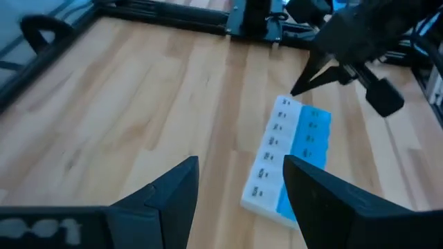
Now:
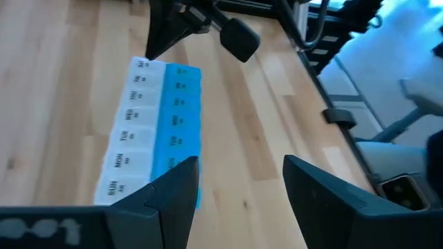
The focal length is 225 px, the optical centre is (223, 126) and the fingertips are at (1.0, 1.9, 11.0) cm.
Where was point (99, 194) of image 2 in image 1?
[245, 194]
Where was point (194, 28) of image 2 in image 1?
[342, 80]
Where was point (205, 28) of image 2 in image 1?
[352, 81]
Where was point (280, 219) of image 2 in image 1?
out of view
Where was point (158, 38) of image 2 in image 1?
[304, 83]
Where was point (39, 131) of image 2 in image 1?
[204, 141]
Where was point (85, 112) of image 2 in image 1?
[234, 131]
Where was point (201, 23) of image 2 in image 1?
[350, 78]
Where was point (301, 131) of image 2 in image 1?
[422, 185]
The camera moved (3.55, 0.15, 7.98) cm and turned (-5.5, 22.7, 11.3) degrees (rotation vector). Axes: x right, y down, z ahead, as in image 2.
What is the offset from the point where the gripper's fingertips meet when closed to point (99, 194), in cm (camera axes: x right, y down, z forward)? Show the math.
Same point in image 1: (245, 194)
Lens distortion: small
With the camera's turn undone = (245, 194) rotated by (5.5, -22.7, -11.3) degrees = (166, 176)
Parallax in x = 166 - 99 = 67 px
Pixels from centre = 166 - 223 = -57 px
Depth = (focal length * move right - pixels from centre * move ahead) / parallax = (225 * 3.55 - (-57) * 7.98) / 67 = (798.75 - (-454.86)) / 67 = 1253.61 / 67 = 18.7 cm
Right of the camera = (x - centre x) * depth / focal length = (99 - 223) * 18.7 / 225 = -10.3 cm
Down from the camera = (y - centre y) * depth / focal length = (194 - 126) * 18.7 / 225 = 5.7 cm
From the fingertips = (right, down, depth) - fingertips = (-10.3, 5.7, 18.7) - (1.0, 1.9, 11.0) = (-11.3, 3.8, 7.7) cm
Between the fingers? no
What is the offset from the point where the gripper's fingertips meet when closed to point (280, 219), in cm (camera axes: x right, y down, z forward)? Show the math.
Same point in image 1: out of view, so can't triangulate
Depth ~ 25.7 cm
Right of the camera = (x - centre x) * depth / focal length = (280 - 223) * 25.7 / 225 = 6.5 cm
Down from the camera = (y - centre y) * depth / focal length = (219 - 126) * 25.7 / 225 = 10.6 cm
From the fingertips = (right, down, depth) - fingertips = (6.5, 10.6, 25.7) - (1.0, 1.9, 11.0) = (5.5, 8.7, 14.7) cm
Between the fingers? no
